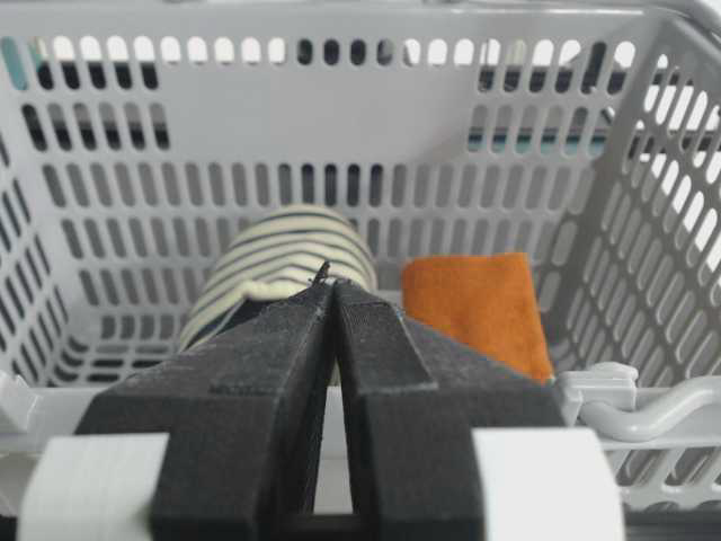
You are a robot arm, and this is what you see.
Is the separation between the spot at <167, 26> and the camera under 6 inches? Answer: no
